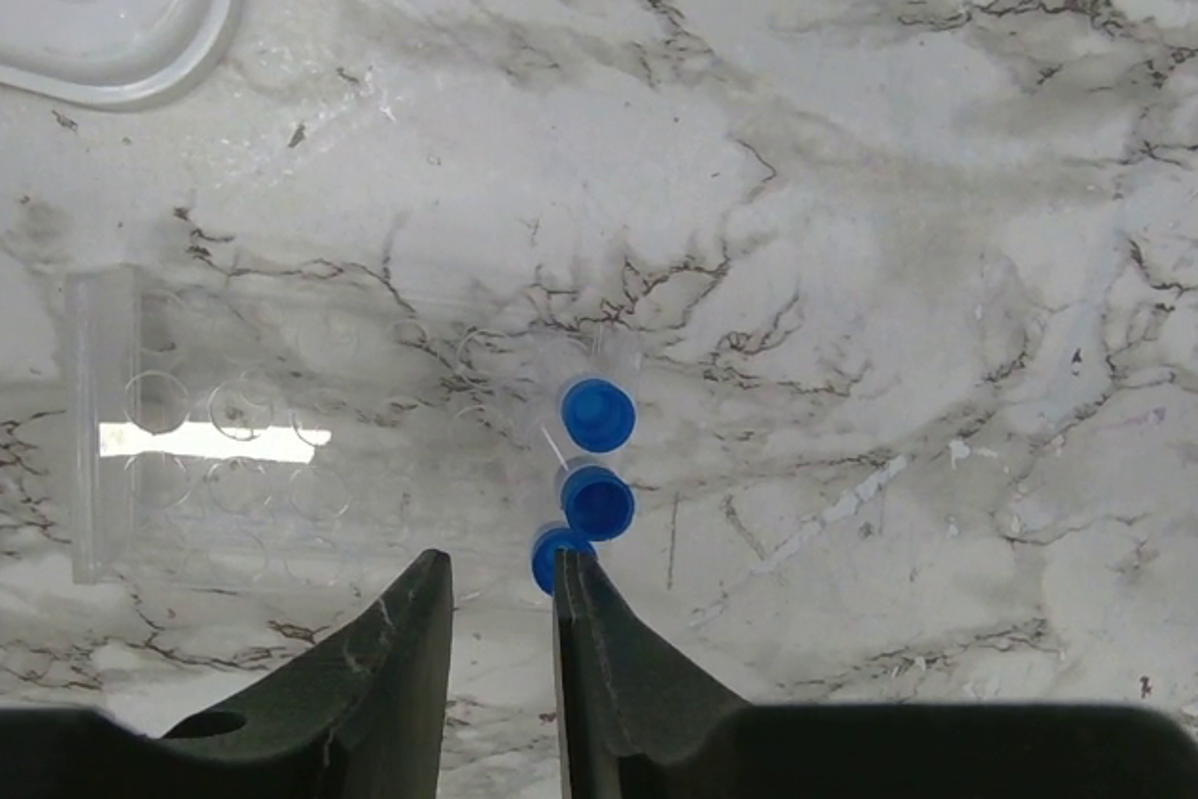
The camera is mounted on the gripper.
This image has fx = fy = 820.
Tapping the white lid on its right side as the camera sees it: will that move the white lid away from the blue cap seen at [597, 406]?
yes

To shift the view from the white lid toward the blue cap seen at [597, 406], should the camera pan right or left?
right

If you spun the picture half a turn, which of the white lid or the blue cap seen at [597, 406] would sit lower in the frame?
the white lid

